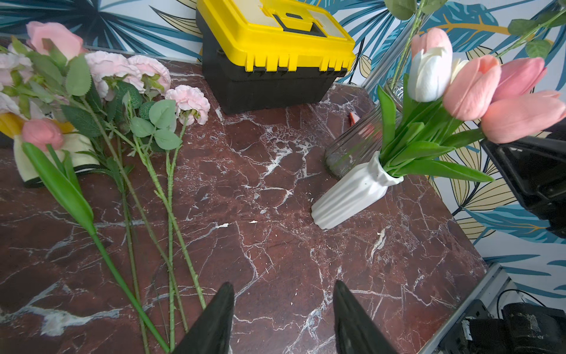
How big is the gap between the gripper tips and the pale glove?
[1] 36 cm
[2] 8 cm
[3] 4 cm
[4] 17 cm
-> 1
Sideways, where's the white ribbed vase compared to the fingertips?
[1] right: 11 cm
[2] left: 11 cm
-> 1
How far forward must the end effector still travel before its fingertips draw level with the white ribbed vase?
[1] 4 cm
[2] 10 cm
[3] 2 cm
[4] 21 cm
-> 4
